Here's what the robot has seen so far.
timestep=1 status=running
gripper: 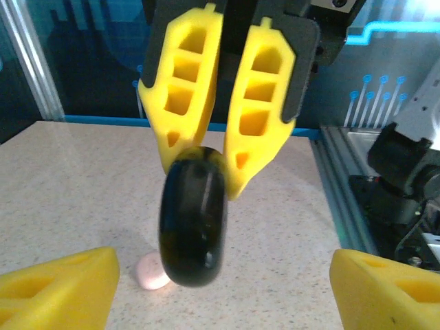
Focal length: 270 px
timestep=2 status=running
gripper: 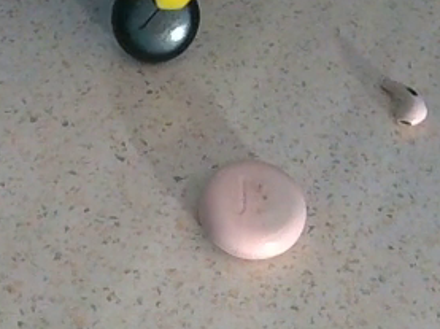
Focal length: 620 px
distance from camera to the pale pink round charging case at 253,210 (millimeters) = 283
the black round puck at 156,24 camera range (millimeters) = 334
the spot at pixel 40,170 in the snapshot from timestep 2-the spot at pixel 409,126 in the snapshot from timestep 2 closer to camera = spot at pixel 40,170 in the snapshot from timestep 2
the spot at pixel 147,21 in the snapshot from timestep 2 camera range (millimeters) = 333
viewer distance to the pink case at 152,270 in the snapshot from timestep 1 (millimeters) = 326
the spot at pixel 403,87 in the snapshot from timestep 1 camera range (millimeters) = 602
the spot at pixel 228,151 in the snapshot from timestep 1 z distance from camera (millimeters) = 100
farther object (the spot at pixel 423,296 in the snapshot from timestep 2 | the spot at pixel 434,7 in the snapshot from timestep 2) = spot at pixel 434,7 in the snapshot from timestep 2
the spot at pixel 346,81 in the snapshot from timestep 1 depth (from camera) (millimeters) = 612
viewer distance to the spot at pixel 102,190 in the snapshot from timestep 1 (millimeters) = 479
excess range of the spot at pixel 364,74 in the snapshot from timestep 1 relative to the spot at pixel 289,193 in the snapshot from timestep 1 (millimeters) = 125
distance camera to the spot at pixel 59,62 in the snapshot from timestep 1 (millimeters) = 675
